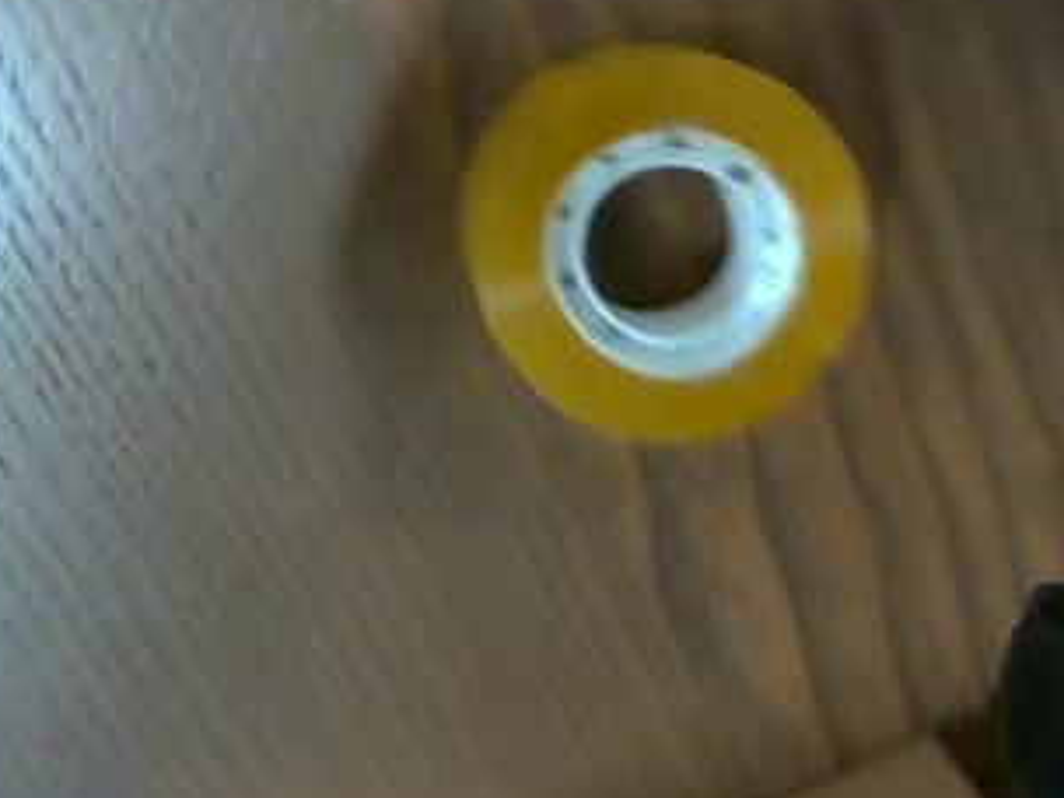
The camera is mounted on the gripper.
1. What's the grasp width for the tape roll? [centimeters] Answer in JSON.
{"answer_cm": 6}
